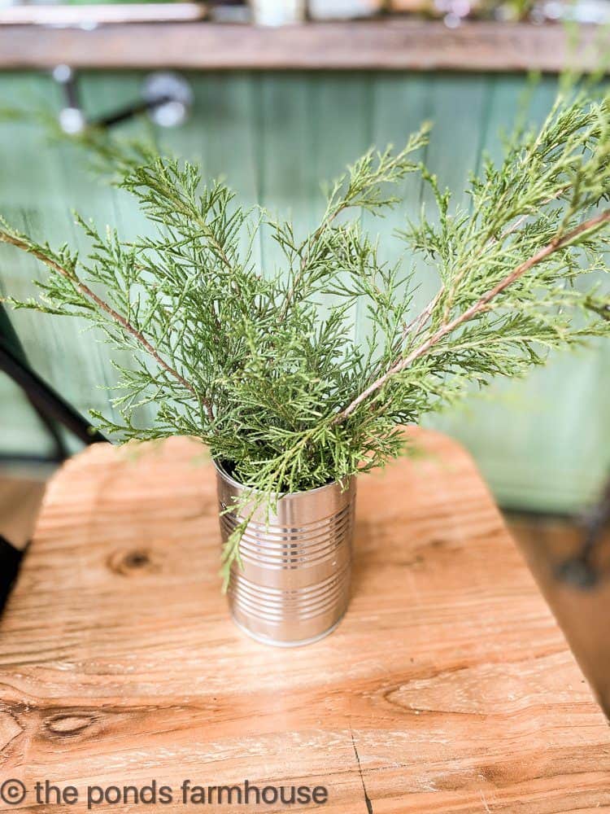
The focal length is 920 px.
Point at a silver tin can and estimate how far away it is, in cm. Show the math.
Location: (291, 562)
Opposite edges: (283, 645), (296, 492)
Apparent size = √((296 − 283)² + (645 − 492)²) = 154 px
Actual size ≈ 9.1 cm
Distance from the camera = focal length × actual size ÷ apparent size = 920 × 9.1 ÷ 154 = 54.4 cm
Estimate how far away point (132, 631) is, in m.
0.592
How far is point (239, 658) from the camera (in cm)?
57.5
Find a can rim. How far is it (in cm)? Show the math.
Location: (278, 493)
Opposite edges: (216, 470), (346, 490)
Apparent size = √((346 − 216)² + (490 − 470)²) = 132 px
Actual size ≈ 7.5 cm
Distance from the camera = focal length × actual size ÷ apparent size = 920 × 7.5 ÷ 132 = 52.3 cm
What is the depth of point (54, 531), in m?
0.666
